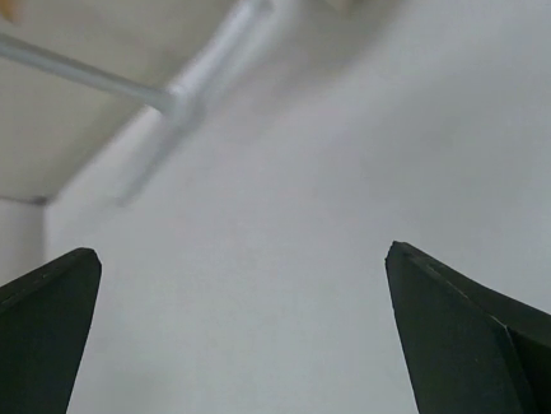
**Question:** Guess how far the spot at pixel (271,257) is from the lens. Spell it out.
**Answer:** fifty-one centimetres

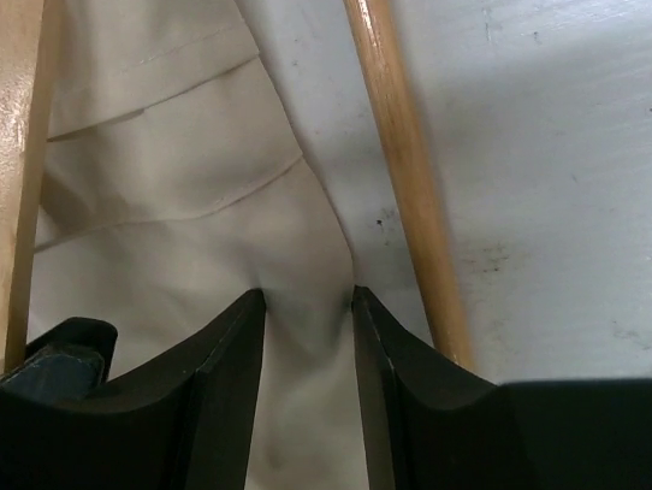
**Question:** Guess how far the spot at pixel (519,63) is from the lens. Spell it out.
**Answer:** eleven centimetres

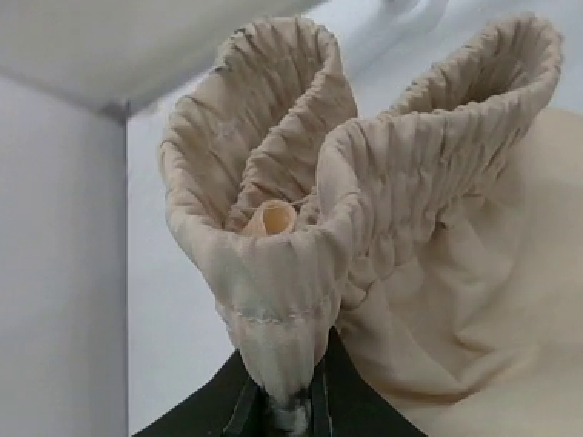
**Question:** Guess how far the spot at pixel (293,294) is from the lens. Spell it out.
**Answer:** ten centimetres

